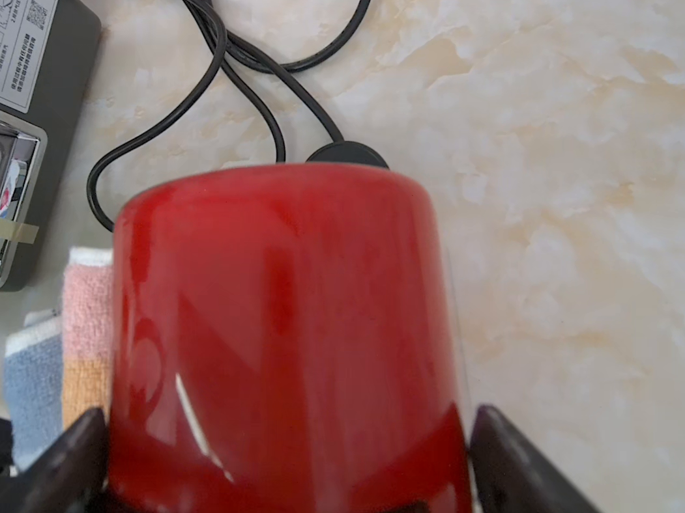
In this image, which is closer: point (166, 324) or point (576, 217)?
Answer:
point (166, 324)
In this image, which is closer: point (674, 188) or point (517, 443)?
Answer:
point (517, 443)
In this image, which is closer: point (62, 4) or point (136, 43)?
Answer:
point (62, 4)
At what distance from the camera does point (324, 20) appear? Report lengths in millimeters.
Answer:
287 millimeters
